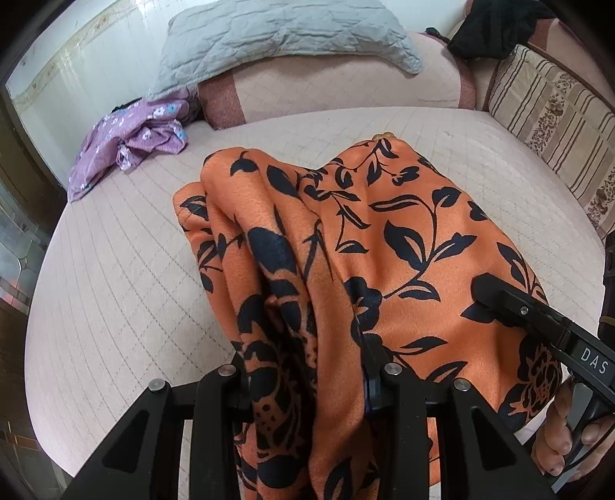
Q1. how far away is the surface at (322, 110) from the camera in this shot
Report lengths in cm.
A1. 47.7 cm

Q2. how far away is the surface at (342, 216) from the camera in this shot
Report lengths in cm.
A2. 14.4 cm

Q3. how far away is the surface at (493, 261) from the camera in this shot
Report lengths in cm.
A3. 11.6 cm

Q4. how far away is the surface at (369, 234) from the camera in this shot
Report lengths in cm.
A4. 14.0 cm

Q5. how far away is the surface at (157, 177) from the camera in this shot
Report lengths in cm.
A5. 38.3 cm

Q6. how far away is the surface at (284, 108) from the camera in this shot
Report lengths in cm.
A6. 48.6 cm

